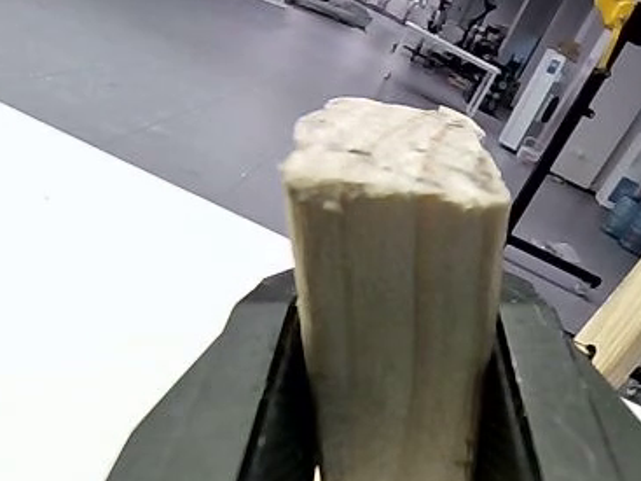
Prompt: What is the depth value of pixel column 9, row 469?
Response: about 11.3in

Prompt: Find the distance between pixel column 313, row 263 and the camera.
Response: about 2.5in

Prompt: Work out how far pixel column 16, row 156 is from the camera's viewpoint.
Response: about 20.3in

Prompt: between pixel column 65, row 399 and pixel column 322, row 364 which is further from camera
Response: pixel column 65, row 399

Prompt: Report the depth value at pixel column 88, row 303.
Response: about 15.6in

Prompt: In three-dimensional space, how far apart are pixel column 65, row 399 and pixel column 88, row 303?
Response: about 3.3in

Prompt: How far from the camera would you say pixel column 11, row 326 is?
Response: about 14.1in

Prompt: Estimate the true distance between pixel column 11, row 326 and pixel column 322, row 364.
Response: about 13.6in

